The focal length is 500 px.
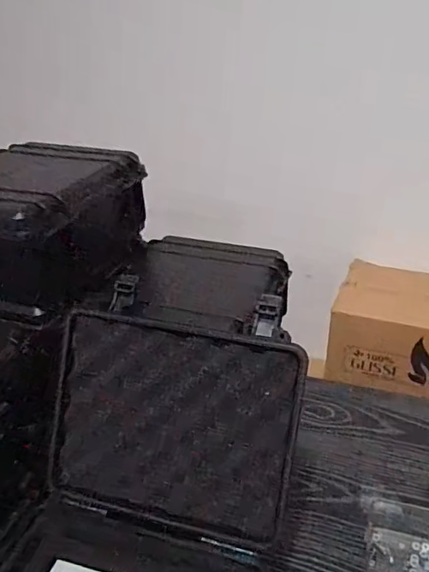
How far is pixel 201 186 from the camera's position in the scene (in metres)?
0.846

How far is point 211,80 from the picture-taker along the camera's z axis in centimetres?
79.9

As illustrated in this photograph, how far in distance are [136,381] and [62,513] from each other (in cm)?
17.2

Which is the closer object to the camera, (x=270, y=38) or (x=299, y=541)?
(x=299, y=541)

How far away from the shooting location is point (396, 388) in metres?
1.013

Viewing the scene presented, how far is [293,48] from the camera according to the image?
81.8cm

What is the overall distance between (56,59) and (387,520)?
0.716 m

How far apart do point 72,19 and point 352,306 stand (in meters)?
0.722

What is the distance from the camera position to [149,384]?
21.79 inches

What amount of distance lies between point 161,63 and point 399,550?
73.3 centimetres

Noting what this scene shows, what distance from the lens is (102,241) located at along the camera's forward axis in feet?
2.228

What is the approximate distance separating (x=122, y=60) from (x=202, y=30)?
0.455ft

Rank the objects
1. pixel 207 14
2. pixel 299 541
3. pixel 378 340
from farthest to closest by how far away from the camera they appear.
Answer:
pixel 378 340 > pixel 207 14 > pixel 299 541

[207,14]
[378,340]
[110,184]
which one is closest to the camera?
[110,184]

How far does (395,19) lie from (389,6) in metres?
0.022

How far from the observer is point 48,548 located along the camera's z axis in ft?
1.778

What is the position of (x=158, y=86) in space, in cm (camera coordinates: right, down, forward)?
(-7.7, -28.6, 76.4)

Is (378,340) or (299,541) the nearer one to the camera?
(299,541)

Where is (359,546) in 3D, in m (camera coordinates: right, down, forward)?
(0.180, 0.325, 0.576)

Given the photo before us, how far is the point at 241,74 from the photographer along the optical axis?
81.2 cm

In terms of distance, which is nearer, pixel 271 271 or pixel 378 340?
pixel 271 271

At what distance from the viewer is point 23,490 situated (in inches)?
24.43

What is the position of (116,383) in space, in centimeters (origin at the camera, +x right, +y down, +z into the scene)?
(-10.9, 11.4, 56.2)
